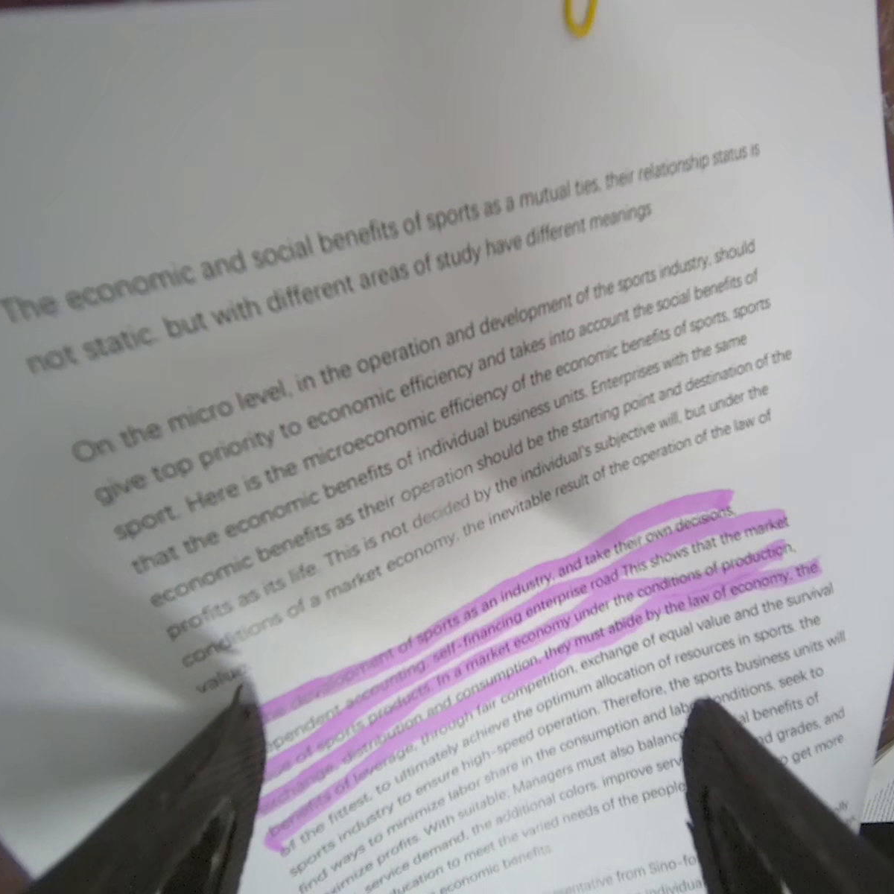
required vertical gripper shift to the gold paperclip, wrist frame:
Up 10.9 cm
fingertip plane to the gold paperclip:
4.9 cm
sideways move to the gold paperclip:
Right 1.9 cm
